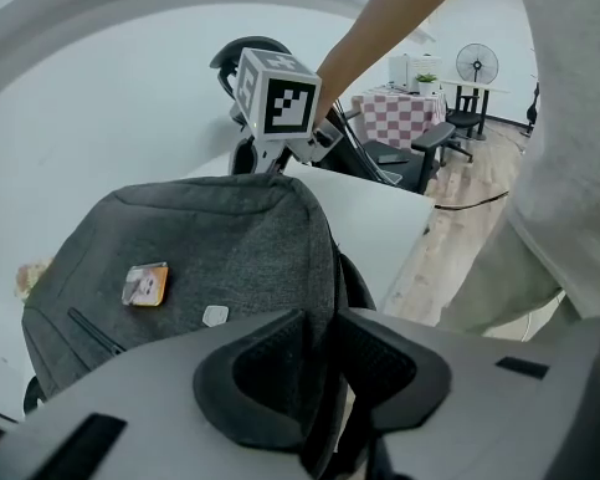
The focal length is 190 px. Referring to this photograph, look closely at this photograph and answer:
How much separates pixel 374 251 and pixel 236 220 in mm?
139

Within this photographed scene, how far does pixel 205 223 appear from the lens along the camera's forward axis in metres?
0.174

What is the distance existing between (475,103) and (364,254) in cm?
235.2

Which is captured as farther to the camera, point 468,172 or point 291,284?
point 468,172

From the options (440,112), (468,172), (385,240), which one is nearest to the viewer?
(385,240)

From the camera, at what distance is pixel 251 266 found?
0.479ft

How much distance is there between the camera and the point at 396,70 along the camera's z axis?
0.892 m

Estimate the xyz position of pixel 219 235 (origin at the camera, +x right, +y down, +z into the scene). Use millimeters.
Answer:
(-74, -3, 166)

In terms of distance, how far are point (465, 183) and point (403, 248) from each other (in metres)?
1.609

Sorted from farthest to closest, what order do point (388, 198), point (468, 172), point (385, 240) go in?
point (468, 172) → point (388, 198) → point (385, 240)

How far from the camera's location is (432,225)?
1.023 metres

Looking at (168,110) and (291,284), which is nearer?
(291,284)

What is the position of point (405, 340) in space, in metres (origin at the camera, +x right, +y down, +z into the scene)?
(0.042, 0.042, 0.066)

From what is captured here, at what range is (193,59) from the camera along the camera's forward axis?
0.453 m

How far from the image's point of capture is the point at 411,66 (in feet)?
2.497

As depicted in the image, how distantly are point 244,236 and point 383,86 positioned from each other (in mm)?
1696

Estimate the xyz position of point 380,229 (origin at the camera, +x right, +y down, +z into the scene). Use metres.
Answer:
(0.090, -0.011, 0.198)

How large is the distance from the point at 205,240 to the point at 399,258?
0.611 ft

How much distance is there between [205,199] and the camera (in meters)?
0.184

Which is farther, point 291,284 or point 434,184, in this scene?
point 434,184

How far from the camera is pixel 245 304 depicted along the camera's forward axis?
0.438 feet

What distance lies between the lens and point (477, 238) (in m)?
0.873

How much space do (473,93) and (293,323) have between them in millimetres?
2680
